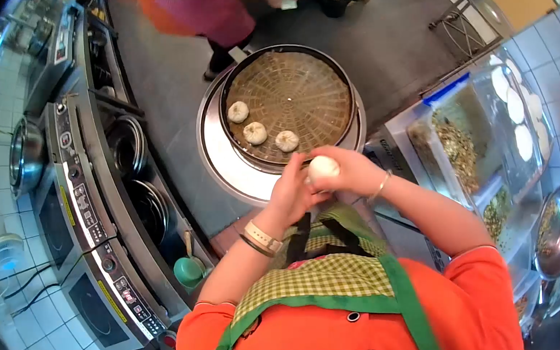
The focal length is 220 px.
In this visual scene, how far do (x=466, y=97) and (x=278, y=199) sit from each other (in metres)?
0.61

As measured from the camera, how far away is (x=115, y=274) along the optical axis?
0.58 metres

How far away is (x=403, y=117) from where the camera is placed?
1.556 feet

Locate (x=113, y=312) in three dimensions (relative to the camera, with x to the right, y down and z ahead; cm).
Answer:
(-59.7, 46.5, 49.6)

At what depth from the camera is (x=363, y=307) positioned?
162mm

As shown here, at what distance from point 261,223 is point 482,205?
0.47m

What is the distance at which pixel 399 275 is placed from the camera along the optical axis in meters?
0.19

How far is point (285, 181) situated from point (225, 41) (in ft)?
2.45

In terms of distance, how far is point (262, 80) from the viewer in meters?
0.69

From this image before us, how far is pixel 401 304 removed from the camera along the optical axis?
15.5 centimetres

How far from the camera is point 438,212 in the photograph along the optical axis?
26.8cm

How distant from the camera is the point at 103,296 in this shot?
0.50 m

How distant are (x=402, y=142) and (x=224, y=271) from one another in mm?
457

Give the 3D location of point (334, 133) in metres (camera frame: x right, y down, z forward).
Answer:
(0.165, -0.129, 0.660)

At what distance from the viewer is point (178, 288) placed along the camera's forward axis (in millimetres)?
683

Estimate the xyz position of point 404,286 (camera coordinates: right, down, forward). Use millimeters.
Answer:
(121, 107, 170)
